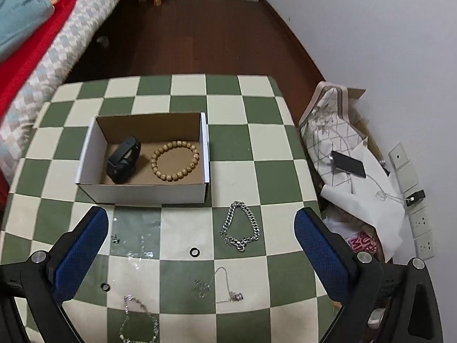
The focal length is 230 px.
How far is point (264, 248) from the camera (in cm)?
28.1
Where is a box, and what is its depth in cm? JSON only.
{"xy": [154, 131], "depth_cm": 35.4}
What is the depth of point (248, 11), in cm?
173.9
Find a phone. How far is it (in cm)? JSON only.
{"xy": [346, 164], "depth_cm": 62.2}
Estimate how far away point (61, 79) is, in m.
0.55
